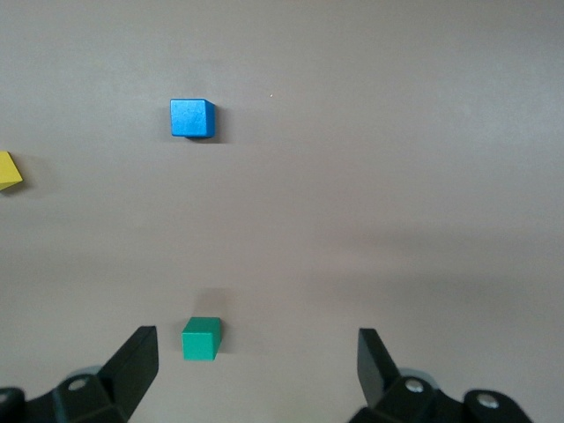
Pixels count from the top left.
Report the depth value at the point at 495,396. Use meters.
0.098 meters
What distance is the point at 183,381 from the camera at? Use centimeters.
59.9 centimeters
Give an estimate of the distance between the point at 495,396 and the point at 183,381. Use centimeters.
60.7 centimeters
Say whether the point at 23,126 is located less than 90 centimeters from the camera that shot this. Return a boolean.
true
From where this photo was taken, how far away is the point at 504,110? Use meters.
0.495 meters
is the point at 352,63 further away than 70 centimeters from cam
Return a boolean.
false
